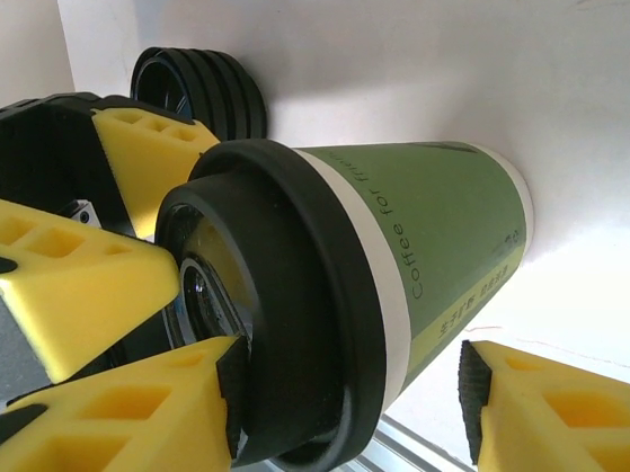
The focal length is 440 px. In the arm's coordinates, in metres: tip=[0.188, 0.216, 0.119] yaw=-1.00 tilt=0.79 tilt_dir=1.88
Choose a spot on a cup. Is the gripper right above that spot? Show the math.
Cup: pixel (442, 236)
Spot straight below the gripper: (355, 359)
Gap right in the image ~ -0.003 m
Gap up in the image ~ 0.018 m
Image right, in the arm's axes = (cos(yaw), sin(yaw)) = (cos(-1.00), sin(-1.00)) = (0.540, -0.841)
Image up, in the arm's axes = (-sin(yaw), cos(yaw)) = (0.841, 0.540)
Move = gap right * image right + gap up * image up = -0.003 * (0.540, -0.841) + 0.018 * (0.841, 0.540) = (0.014, 0.012) m
Target = tip + move = (0.188, 0.216) + (0.014, 0.012) = (0.202, 0.228) m
Length of the move = sqrt(0.014**2 + 0.012**2) = 0.018 m
Lined up (within 0.02 m)? 0.018 < 0.02, so yes
